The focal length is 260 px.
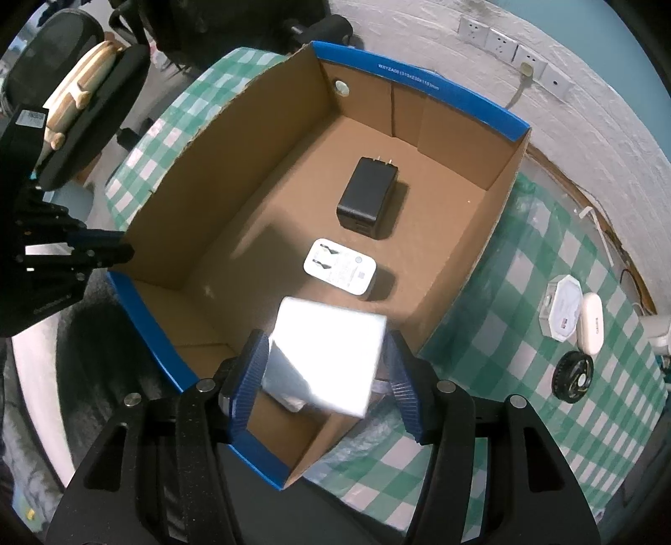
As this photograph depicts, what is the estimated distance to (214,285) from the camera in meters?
0.268

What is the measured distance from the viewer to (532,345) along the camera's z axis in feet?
0.643

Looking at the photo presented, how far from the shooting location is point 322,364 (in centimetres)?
9.8

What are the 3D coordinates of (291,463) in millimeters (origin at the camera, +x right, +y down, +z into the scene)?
(-22, 128, 137)

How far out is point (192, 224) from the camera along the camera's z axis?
0.769 ft

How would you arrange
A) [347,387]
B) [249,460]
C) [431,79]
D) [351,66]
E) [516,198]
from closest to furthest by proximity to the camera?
1. [347,387]
2. [249,460]
3. [431,79]
4. [351,66]
5. [516,198]

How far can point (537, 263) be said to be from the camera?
0.200 m

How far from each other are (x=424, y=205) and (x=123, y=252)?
281mm

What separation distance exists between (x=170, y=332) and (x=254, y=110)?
21.3 centimetres

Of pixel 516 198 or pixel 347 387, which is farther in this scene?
pixel 516 198

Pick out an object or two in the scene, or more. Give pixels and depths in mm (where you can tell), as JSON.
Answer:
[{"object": "white earbud case", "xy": [590, 327]}, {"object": "white plug adapter", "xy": [340, 268], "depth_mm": 188}, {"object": "black charger", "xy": [367, 197], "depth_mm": 214}, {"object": "white block adapter", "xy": [325, 354], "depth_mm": 98}]

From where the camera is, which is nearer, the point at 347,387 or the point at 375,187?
the point at 347,387

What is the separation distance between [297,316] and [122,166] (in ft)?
1.635

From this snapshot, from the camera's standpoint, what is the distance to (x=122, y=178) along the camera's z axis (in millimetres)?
345

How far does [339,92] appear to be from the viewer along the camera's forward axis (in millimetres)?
248

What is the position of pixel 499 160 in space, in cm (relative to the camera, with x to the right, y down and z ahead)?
(15.9, -10.1, 18.0)

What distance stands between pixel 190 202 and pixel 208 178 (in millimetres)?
29

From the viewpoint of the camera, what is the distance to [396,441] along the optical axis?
196 mm
